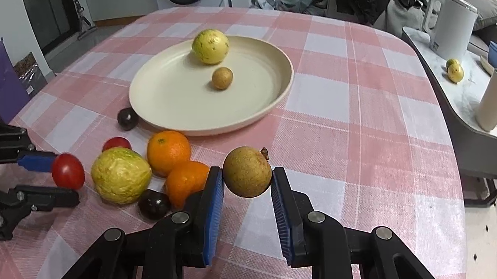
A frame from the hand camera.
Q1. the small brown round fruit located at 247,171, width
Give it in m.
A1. Approximately 0.024 meters.

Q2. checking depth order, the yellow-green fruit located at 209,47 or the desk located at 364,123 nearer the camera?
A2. The nearer one is the desk.

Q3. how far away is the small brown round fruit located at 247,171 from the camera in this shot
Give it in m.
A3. 0.104 meters, roughly.

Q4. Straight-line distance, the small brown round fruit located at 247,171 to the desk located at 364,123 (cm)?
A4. It comes to 16.5 centimeters.

